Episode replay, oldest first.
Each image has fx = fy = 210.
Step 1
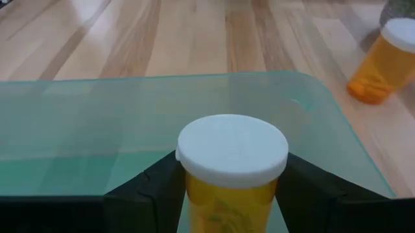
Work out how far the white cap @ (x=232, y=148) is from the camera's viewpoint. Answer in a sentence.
The camera is 7.9 centimeters from the white cap @ (x=232, y=148).
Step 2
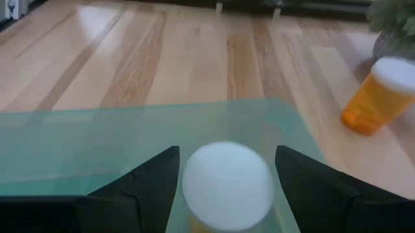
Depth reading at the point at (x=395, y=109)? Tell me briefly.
18.6 centimeters, roughly.
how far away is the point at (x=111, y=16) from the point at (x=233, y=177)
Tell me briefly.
Best guess: 37.4 centimeters.
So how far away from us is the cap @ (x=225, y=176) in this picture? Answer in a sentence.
I'd say 9.4 centimeters.
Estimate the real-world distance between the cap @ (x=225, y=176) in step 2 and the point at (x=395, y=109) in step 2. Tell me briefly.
Estimated: 18.7 centimeters.
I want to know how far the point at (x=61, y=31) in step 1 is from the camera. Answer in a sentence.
Its depth is about 26.9 centimeters.
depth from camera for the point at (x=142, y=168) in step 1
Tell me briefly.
Maybe 15.4 centimeters.
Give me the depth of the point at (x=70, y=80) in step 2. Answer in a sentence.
It's 23.9 centimeters away.
